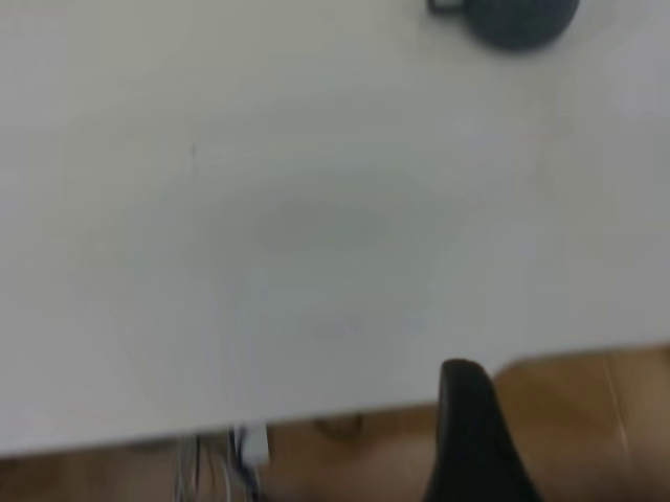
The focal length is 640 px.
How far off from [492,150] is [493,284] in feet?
0.374

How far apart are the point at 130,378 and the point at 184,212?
135 mm

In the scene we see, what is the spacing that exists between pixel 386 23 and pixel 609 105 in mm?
200

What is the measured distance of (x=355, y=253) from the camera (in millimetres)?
497

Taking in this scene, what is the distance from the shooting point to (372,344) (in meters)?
0.475

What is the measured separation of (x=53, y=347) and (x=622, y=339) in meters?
0.419

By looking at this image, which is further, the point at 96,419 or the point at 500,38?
the point at 500,38

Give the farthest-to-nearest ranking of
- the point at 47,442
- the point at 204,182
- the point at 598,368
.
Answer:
the point at 598,368 → the point at 204,182 → the point at 47,442

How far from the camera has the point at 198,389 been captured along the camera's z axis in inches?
18.52

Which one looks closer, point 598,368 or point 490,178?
point 490,178

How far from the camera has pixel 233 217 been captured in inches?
20.16

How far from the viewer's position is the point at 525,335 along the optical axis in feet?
1.547

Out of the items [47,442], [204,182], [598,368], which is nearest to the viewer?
[47,442]

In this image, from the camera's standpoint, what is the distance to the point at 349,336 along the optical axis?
1.566 ft

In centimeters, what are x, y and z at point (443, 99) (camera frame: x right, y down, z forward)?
(8.5, -13.3, 53.8)

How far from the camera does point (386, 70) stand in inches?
21.63

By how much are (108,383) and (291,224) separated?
18.1 cm

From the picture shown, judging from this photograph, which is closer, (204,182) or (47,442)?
(47,442)

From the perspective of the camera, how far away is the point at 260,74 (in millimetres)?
554

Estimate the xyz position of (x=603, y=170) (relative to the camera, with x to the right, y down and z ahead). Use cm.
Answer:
(20.6, -6.9, 51.0)

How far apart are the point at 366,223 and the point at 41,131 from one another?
0.287 meters

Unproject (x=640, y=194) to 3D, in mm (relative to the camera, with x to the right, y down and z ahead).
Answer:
(231, -50, 502)

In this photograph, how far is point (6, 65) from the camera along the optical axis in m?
0.569
